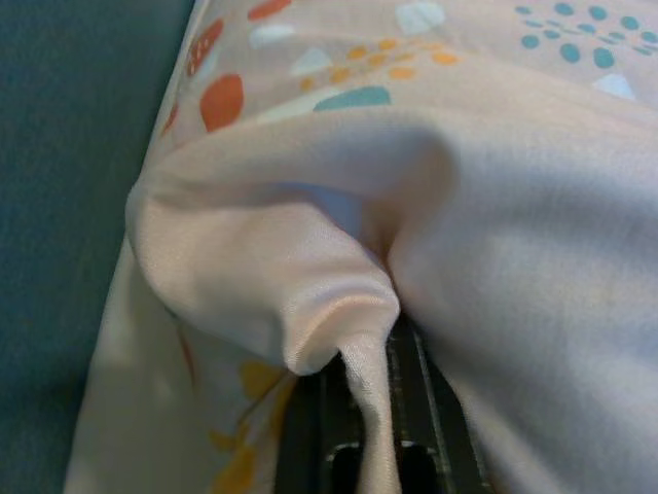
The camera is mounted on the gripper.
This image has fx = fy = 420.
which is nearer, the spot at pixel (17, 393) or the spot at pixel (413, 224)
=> spot at pixel (413, 224)
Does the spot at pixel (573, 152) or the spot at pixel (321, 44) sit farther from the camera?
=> spot at pixel (321, 44)
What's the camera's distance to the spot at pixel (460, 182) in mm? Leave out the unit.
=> 67
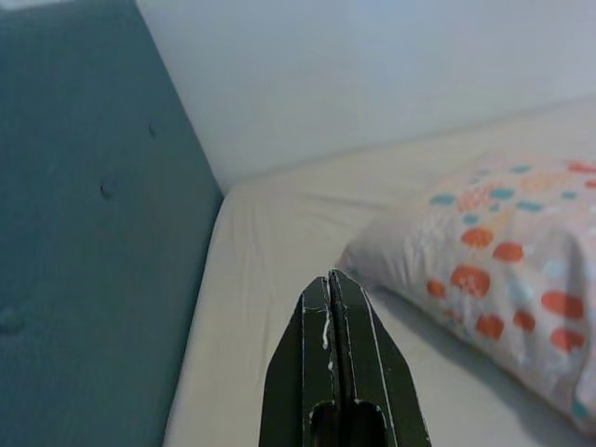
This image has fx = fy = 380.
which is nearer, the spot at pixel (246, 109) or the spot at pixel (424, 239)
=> spot at pixel (424, 239)
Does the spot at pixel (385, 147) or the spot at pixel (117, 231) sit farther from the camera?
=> spot at pixel (385, 147)
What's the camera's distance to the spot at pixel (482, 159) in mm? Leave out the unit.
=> 633
